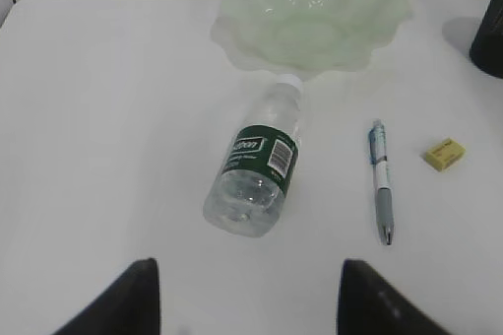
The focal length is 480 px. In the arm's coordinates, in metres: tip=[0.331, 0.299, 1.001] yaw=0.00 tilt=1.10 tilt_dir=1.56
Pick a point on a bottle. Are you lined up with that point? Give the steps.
Bottle: pixel (257, 172)
Where the gripper would land if lowered vertically: below the image
Gap right in the image ≈ 0.017 m
Gap up in the image ≈ 0.190 m
Image right, in the arm's axes = (cos(yaw), sin(yaw)) = (cos(0.00), sin(0.00)) = (1.000, 0.000)
Image up, in the arm's axes = (-sin(yaw), cos(yaw)) = (0.000, 1.000)
Move = gap right × image right + gap up × image up = 0.017 × (1.000, 0.000) + 0.190 × (0.000, 1.000) = (0.017, 0.190) m
Target = tip + move = (0.331, 0.299) + (0.017, 0.190) = (0.348, 0.489) m
Length of the move = √(0.017² + 0.190²) = 0.191 m
Lined up (within 0.02 m)? 0.191 ≥ 0.02, so no
